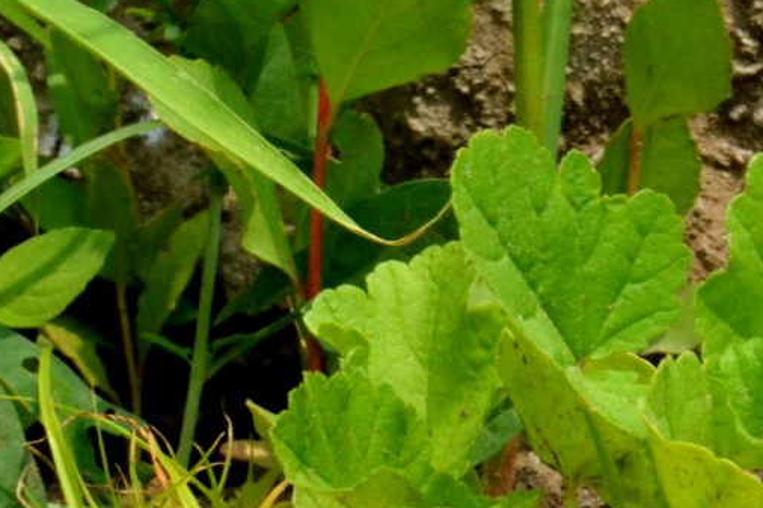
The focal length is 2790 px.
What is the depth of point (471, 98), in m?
0.761
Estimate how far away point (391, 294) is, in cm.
57.6
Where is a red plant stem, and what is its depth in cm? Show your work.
Location: (317, 223)
Edges: (311, 368), (321, 79)
Size in the image = sqrt((321 - 311)^2 + (368 - 79)^2) = 289 px
Real size: about 6.9 cm
Depth = focal length * real size / size in the image = 2790 * 6.9 / 289 = 66.6 cm
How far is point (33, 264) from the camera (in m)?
0.664
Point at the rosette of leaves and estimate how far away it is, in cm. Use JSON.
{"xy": [652, 427], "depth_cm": 51.7}
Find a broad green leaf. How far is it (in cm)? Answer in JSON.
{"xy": [85, 32], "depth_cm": 54.7}
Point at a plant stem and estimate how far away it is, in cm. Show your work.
Location: (204, 318)
Edges: (186, 460), (214, 174)
Size in the image = sqrt((214 - 186)^2 + (460 - 174)^2) = 287 px
Real size: about 6.9 cm
Depth = focal length * real size / size in the image = 2790 * 6.9 / 287 = 67.1 cm
